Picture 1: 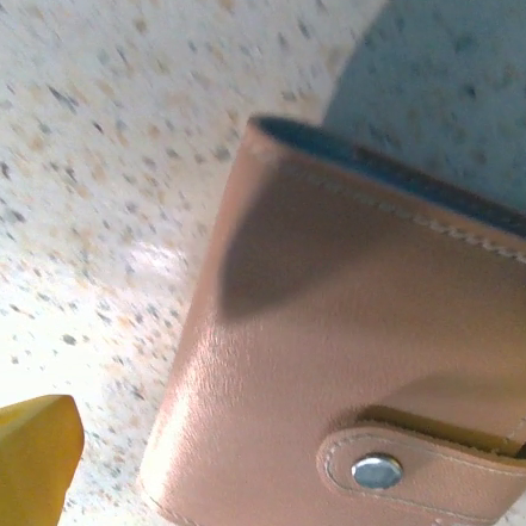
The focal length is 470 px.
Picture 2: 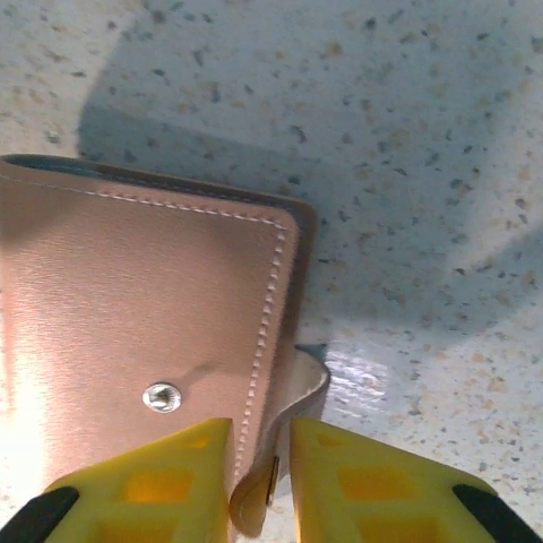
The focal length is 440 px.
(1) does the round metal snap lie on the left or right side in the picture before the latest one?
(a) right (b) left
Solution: a
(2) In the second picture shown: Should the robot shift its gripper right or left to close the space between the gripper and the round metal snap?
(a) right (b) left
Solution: b
